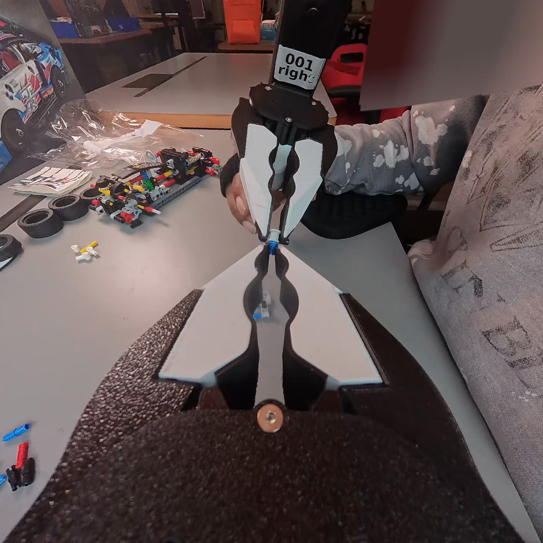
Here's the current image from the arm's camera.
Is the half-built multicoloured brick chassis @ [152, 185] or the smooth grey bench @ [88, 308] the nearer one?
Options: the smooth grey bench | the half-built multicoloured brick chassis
the smooth grey bench
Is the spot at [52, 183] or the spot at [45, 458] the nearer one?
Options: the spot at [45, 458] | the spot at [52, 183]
the spot at [45, 458]
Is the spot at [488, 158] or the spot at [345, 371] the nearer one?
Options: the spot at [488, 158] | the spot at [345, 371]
the spot at [345, 371]
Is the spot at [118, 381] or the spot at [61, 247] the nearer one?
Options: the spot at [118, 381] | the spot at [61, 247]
the spot at [118, 381]
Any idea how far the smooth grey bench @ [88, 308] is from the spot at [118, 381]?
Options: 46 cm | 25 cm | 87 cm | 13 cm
25 cm
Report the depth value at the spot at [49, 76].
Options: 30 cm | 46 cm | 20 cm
46 cm
